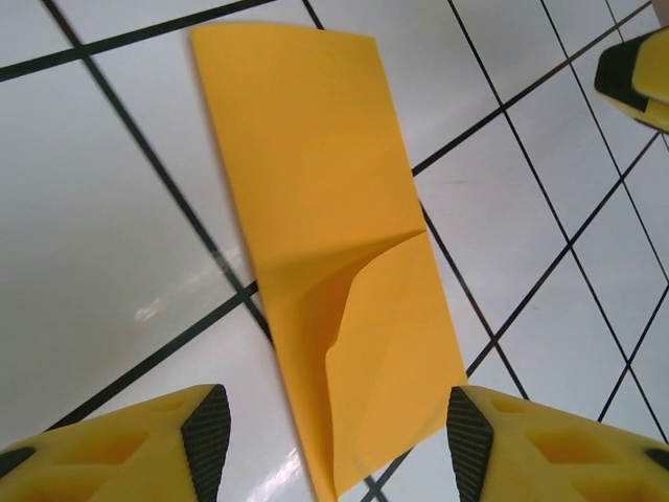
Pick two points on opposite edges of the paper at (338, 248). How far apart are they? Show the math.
Physical span ~ 19.5 cm
Endpoints: (279, 25), (394, 456)
Apparent span = sqrt((394 - 279)**2 + (456 - 25)**2) = 446 px
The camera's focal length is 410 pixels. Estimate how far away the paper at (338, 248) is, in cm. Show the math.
Depth = focal length * physical span / apparent span = 410 * 19.5 / 446 = 17.9 cm
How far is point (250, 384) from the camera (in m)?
0.153
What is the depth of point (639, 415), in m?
0.286
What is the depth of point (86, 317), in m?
0.129
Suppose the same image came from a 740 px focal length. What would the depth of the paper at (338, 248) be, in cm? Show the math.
Depth = focal length * physical span / apparent span = 740 * 19.5 / 446 = 32.4 cm
